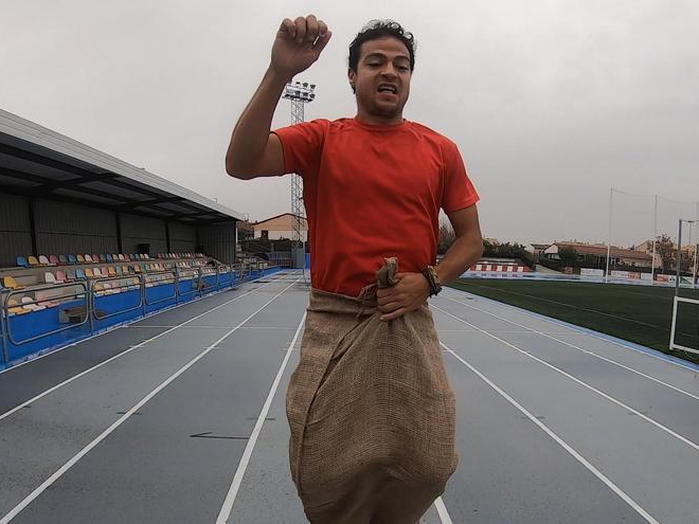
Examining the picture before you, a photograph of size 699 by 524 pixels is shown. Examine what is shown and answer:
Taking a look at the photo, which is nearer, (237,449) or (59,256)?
(237,449)

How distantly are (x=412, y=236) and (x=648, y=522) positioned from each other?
2453mm

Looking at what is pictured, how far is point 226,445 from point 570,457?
238 centimetres

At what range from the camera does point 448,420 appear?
88 cm

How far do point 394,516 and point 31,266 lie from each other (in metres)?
13.2

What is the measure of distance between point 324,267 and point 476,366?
4771 mm

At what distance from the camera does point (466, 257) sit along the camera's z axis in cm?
103

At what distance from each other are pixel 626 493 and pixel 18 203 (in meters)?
14.5

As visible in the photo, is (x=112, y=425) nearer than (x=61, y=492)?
No

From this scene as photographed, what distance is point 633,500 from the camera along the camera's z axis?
2444 mm

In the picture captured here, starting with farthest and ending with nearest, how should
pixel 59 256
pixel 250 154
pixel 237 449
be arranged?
pixel 59 256
pixel 237 449
pixel 250 154

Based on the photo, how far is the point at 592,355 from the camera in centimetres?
617

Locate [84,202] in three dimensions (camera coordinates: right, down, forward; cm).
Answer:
(-927, -207, 1452)

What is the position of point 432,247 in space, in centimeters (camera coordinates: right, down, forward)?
(20, -4, 100)

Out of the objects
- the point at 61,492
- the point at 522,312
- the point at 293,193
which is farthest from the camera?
the point at 293,193

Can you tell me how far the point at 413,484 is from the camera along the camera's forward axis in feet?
2.87

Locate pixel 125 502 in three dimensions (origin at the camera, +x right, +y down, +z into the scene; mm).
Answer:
(-1196, 1284, 2221)

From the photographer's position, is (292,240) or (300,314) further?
(292,240)

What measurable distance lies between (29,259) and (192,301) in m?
4.68

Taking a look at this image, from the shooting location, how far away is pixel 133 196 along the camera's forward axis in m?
14.4

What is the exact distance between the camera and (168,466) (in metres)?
2.59

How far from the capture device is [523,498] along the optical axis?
240 centimetres

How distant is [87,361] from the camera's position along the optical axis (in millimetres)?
4826
